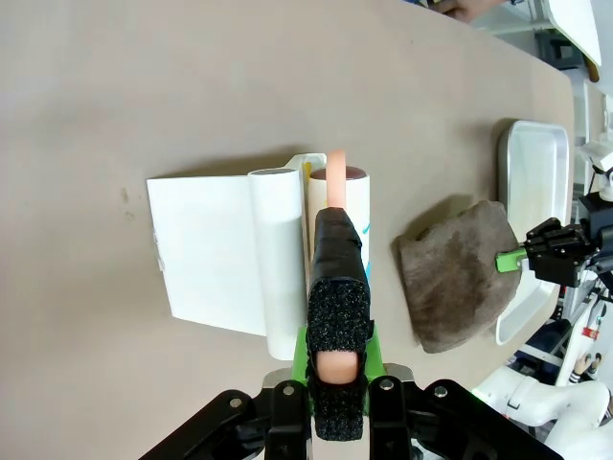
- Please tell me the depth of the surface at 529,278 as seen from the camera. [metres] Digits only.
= 0.57
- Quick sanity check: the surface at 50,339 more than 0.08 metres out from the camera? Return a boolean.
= true
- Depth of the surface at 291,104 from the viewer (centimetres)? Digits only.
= 26
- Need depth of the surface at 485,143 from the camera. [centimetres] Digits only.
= 41
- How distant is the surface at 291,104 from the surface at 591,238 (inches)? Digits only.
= 13
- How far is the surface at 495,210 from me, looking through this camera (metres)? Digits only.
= 0.36
